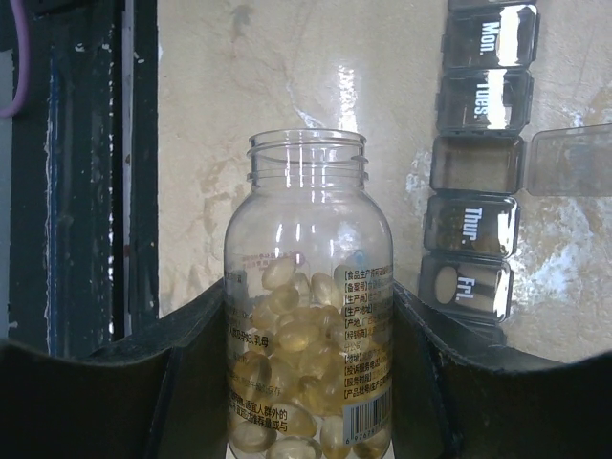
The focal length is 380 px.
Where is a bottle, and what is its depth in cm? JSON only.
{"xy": [309, 255], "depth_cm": 9.9}
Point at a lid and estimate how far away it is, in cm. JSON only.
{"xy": [493, 37], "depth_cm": 16.7}
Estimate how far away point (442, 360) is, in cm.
7.4
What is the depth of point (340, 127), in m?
0.22
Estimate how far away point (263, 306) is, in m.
0.10
